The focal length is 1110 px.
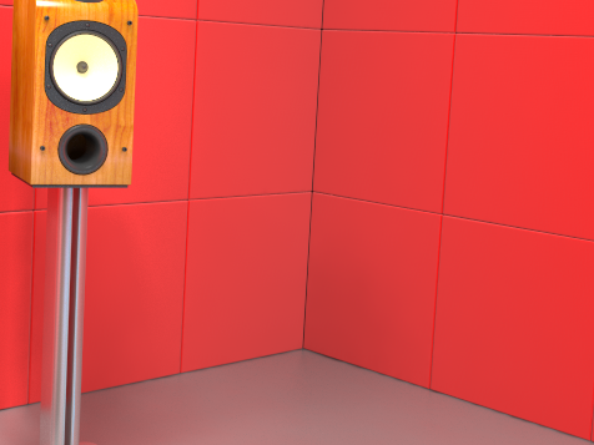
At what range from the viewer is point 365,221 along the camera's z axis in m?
3.29

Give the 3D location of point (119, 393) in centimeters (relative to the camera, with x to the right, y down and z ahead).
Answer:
(-47, 45, 295)

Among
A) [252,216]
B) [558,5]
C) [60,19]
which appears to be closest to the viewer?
[60,19]

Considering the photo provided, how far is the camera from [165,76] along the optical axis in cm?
296

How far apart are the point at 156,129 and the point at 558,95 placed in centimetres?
105

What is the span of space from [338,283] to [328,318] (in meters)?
0.12

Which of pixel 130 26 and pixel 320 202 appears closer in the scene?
pixel 130 26

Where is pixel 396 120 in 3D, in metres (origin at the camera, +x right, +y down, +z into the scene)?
(0.28, -0.29, 3.18)

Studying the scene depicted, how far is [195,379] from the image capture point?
311 centimetres

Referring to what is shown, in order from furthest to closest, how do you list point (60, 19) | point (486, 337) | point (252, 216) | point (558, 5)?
point (252, 216) > point (486, 337) > point (558, 5) > point (60, 19)

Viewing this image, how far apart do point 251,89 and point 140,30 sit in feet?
1.44

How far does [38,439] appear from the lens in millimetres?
2568

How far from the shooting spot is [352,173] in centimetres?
331

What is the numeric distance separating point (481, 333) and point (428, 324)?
0.58ft

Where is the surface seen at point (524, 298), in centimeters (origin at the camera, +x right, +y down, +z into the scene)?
(59, 20, 293)

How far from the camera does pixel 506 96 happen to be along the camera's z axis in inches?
115

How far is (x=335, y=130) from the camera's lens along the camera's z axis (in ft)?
11.0

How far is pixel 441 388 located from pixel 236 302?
64 centimetres

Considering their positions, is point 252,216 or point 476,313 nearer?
point 476,313

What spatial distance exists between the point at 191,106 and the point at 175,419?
0.86 m

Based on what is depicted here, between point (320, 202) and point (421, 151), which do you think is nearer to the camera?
point (421, 151)

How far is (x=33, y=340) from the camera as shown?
2.78 metres

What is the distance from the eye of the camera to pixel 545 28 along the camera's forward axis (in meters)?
2.82
